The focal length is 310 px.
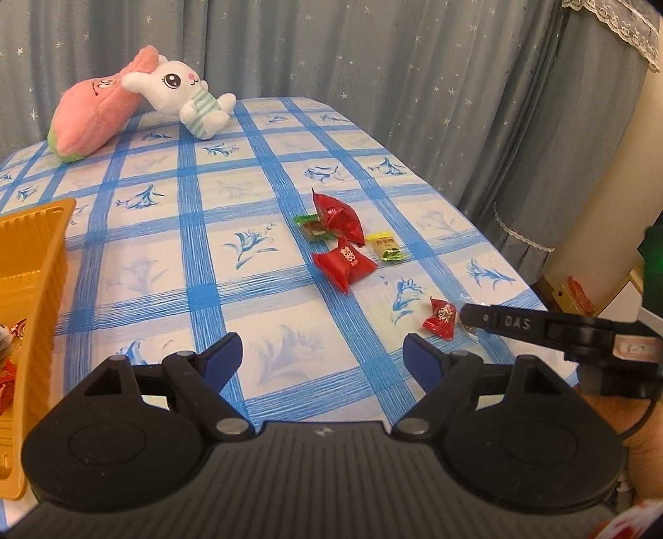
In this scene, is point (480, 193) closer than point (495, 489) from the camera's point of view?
No

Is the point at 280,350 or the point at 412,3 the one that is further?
the point at 412,3

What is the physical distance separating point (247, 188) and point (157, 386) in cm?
31.5

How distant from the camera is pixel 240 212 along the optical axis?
33.4 centimetres

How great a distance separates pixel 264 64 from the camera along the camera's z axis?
0.620 metres

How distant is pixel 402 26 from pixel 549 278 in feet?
4.403

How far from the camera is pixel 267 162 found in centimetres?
42.0

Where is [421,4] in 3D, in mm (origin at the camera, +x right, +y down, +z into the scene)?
(298, -776, 654)

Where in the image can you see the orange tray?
(37, 245)

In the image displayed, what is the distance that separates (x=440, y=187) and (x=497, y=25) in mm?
687

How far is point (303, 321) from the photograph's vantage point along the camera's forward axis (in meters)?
0.248

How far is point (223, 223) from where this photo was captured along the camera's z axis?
1.046ft

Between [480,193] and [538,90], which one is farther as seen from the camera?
[480,193]

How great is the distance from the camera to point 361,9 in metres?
0.590

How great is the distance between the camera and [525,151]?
0.975 m

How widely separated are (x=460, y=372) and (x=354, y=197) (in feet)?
1.060

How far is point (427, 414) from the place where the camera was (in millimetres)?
63

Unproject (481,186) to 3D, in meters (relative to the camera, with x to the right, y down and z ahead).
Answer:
(0.712, -0.341, 1.233)
